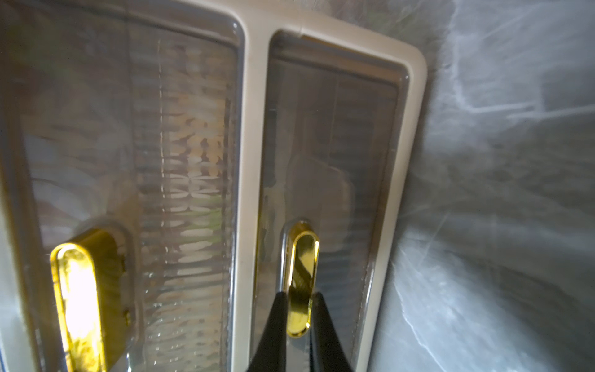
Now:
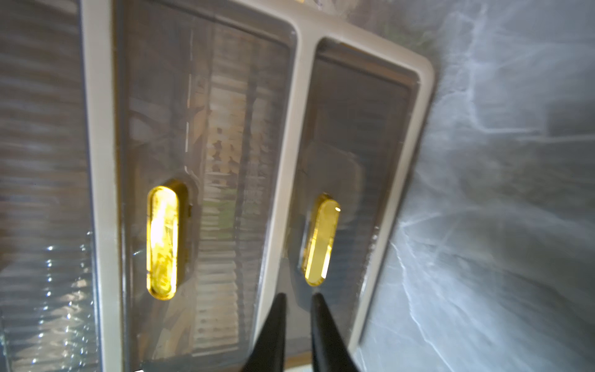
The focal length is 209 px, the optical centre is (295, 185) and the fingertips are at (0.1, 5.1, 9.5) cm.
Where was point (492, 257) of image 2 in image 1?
[486, 252]
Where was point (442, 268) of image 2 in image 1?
[433, 265]
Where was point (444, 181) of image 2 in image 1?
[431, 169]
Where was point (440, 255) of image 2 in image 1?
[431, 251]
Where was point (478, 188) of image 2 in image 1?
[467, 175]
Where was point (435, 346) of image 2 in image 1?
[430, 350]
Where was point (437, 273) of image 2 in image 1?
[429, 271]
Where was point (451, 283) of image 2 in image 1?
[444, 282]
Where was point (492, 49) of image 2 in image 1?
[476, 17]
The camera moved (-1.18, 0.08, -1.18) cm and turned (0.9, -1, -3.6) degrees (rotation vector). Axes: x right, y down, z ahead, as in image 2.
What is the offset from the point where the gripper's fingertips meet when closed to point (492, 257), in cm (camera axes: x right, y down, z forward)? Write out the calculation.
Same point in image 1: (486, 252)
Lens distortion: small
Without the rotation = (486, 252) rotated by (-0.9, 1, 3.6) degrees = (489, 269)
Shift in y = 269 - 257 = 12 px
Pixels from centre = 269 - 185 = 84 px
Depth = (focal length × move down - pixels from centre × move ahead) / shift = (209 × 0.08 - 84 × (-1.18)) / 12 = (16.72 - (-99.12)) / 12 = 115.84 / 12 = 9.7 cm
Right of the camera ≈ 9.1 cm
Down from the camera ≈ 3.1 cm
Offset = (right, down, depth) - fingertips = (9.1, 3.1, 9.7) - (0.1, 5.1, 9.5) = (9.0, -2.0, 0.2) cm
Between the fingers? no
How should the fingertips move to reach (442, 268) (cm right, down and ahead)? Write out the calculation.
Same point in image 1: (433, 265)
Lens distortion: small
Without the rotation = (433, 265) rotated by (-0.9, 1, 3.6) degrees = (434, 279)
Shift in y = 279 - 268 = 11 px
Pixels from centre = 279 - 185 = 94 px
Depth = (focal length × move down - pixels from centre × move ahead) / shift = (209 × 0.08 - 94 × (-1.18)) / 11 = (16.72 - (-110.92)) / 11 = 127.64 / 11 = 11.6 cm
Right of the camera ≈ 8.1 cm
Down from the camera ≈ 4.3 cm
Offset = (right, down, depth) - fingertips = (8.1, 4.3, 11.6) - (0.1, 5.1, 9.5) = (8.0, -0.8, 2.1) cm
Between the fingers? no
